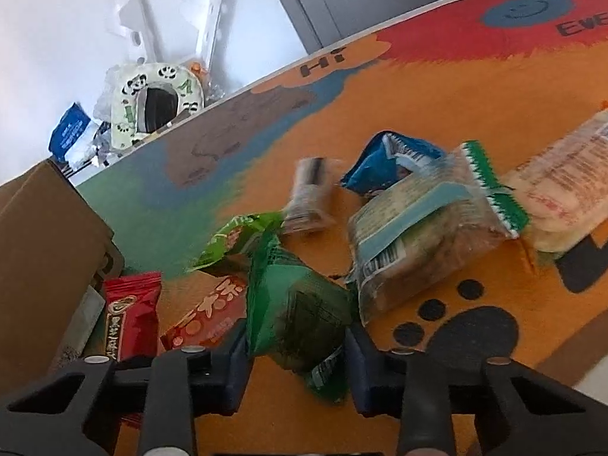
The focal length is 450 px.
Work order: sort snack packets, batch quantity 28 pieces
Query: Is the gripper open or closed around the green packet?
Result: Open, fingers apart
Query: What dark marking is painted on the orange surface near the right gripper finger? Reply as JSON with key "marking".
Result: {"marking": "paw print"}
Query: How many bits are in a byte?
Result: Eight
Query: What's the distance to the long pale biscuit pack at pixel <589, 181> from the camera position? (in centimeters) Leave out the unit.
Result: 15
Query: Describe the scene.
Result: A two-fingered gripper is over a brightly painted, mostly orange surface scattered with wrapped snacks and packets. A cardboard box stands on the left, and a white ring-shaped object with dark markings is in the background.
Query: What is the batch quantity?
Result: 28 pieces
